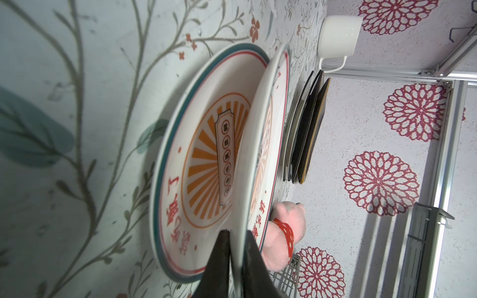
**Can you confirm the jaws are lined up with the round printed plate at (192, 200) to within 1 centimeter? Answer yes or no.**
No

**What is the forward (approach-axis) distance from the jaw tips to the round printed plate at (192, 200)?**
2.5 centimeters.

